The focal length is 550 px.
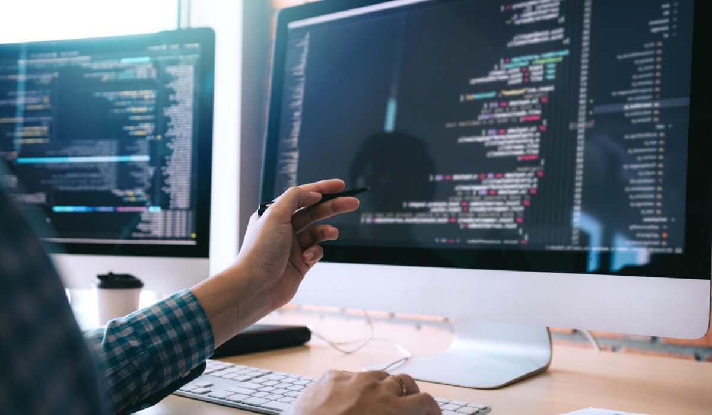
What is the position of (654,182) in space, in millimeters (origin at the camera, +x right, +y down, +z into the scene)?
(367, -30, 672)

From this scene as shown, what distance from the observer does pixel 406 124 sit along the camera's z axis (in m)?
0.86

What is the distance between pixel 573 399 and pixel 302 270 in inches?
15.1

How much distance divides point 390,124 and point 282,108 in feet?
0.76

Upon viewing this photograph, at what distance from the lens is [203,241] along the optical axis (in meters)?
1.04

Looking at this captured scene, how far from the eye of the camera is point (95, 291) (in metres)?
1.02

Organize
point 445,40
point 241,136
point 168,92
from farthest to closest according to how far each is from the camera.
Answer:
point 241,136 > point 168,92 > point 445,40

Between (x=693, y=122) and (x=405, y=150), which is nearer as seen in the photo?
(x=693, y=122)

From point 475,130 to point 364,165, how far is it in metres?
0.19

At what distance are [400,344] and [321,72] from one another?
52 centimetres

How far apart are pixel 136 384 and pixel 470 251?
18.2 inches

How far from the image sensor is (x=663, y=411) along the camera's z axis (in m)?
0.62

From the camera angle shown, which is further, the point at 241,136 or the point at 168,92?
the point at 241,136

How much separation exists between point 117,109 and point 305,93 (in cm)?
41

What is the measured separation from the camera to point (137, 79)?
1098 millimetres

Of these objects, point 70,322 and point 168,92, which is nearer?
point 70,322

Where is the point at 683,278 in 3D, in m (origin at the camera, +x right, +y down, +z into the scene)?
(0.39, 0.08, 0.65)

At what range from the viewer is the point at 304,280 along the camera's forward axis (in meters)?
0.93

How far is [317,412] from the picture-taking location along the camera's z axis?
0.46m

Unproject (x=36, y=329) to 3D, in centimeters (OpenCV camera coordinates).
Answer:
(-14, 5, 24)

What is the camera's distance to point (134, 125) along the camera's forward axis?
1086 millimetres

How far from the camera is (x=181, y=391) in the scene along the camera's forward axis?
64 cm

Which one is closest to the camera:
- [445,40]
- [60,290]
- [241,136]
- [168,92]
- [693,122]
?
[60,290]
